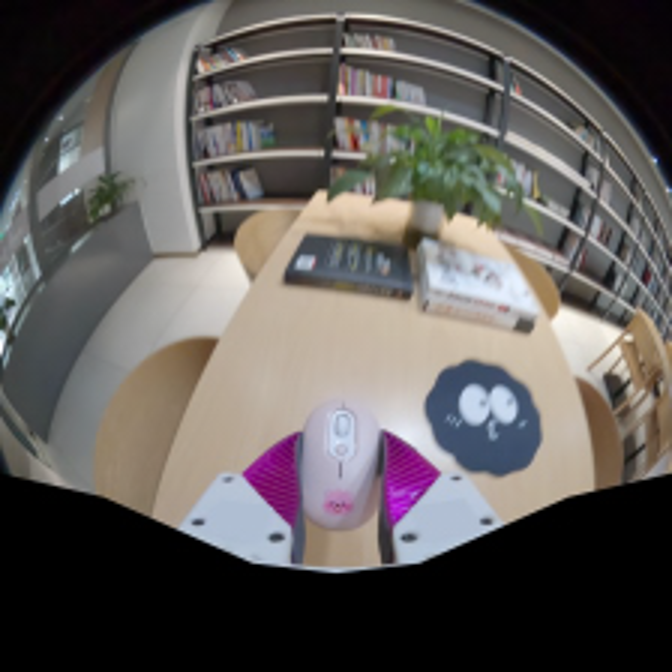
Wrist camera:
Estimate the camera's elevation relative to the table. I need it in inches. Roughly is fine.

12

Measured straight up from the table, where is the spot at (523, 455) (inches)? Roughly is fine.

0

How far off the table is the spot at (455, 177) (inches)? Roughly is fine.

9

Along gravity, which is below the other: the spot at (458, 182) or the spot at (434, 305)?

spot at (434, 305)

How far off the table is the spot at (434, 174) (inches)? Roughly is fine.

9

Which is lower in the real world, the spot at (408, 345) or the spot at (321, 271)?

spot at (408, 345)

